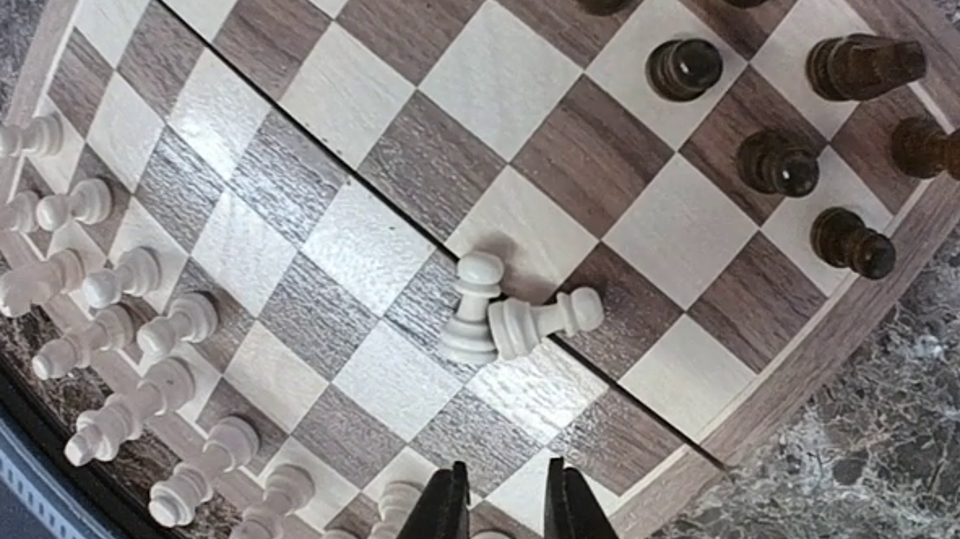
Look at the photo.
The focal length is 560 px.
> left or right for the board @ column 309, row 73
left
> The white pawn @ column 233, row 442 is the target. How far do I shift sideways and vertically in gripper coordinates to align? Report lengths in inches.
3.6 inches left, 2.0 inches down
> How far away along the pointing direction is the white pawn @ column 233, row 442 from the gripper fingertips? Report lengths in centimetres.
about 4.8 centimetres
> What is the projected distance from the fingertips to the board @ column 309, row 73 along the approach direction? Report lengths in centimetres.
about 8.2 centimetres
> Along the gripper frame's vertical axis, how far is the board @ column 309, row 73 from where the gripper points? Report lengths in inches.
2.3 inches up
